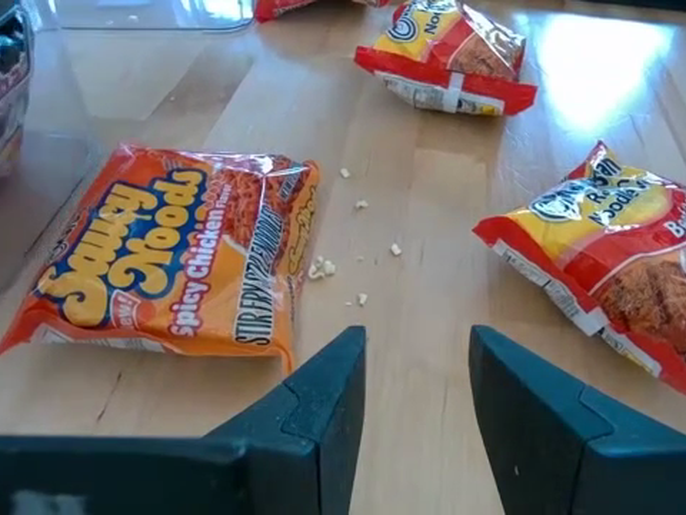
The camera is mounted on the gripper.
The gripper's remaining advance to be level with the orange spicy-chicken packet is 3.3 in.
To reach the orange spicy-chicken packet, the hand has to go left.
